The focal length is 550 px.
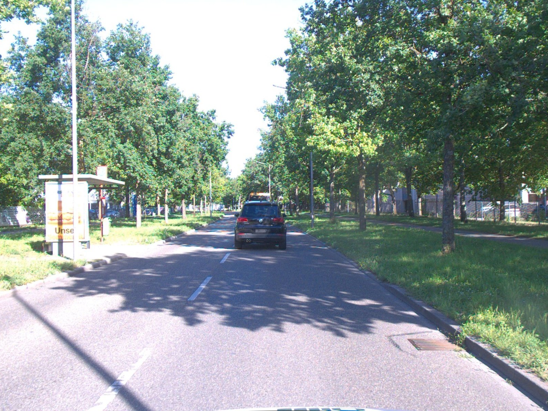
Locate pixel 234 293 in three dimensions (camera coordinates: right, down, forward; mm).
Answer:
(-696, 1475, 9815)

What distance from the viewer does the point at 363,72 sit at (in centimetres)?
1480

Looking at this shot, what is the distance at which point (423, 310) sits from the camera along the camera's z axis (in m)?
8.12

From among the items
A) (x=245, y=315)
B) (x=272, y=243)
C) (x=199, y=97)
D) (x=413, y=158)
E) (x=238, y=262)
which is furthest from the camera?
(x=199, y=97)

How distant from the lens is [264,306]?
28.4ft

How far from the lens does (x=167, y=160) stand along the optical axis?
33755mm

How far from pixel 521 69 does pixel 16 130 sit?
19.8 m

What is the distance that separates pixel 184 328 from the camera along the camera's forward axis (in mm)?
7000

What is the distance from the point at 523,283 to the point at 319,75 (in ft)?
30.5

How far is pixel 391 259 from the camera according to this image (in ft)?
45.6

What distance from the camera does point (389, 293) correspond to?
9998 mm

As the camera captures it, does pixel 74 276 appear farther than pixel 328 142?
No

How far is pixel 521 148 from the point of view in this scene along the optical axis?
30.4 metres

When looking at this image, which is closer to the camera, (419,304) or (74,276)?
(419,304)

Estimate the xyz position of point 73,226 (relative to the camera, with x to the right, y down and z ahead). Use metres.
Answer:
(-6.55, 0.64, 18.27)

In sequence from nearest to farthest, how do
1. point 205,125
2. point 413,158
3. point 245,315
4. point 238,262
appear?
point 245,315 < point 238,262 < point 413,158 < point 205,125

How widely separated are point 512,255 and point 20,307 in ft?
35.1

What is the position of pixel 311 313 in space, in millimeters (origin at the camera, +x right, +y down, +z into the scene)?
(533, 1485, 7939)

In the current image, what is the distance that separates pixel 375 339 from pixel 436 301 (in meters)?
2.09

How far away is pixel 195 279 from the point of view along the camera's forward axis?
11808mm

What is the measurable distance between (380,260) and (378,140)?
41.5ft

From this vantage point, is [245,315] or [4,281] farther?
[4,281]

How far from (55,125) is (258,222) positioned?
966cm
